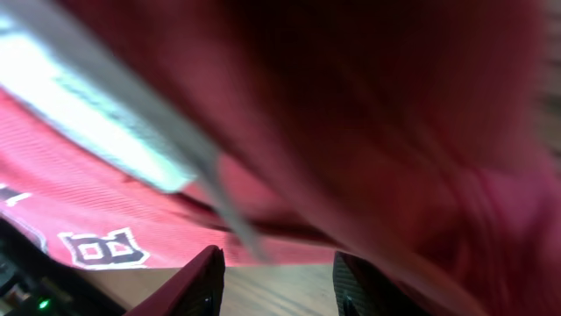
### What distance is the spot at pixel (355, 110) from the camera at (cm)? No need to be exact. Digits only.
10

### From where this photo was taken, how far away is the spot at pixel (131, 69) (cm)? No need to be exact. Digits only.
12

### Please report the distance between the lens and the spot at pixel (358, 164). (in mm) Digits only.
106

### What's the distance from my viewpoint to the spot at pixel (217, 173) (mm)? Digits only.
127

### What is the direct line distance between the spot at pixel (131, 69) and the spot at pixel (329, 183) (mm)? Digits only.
92

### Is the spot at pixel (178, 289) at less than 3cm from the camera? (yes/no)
no

